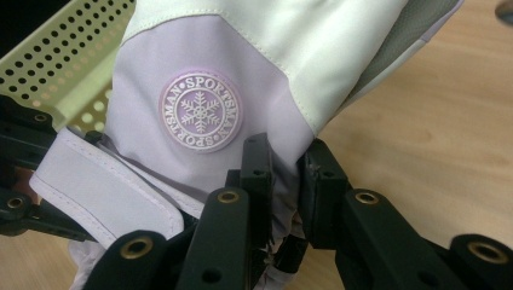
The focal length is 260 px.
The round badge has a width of 31 mm.
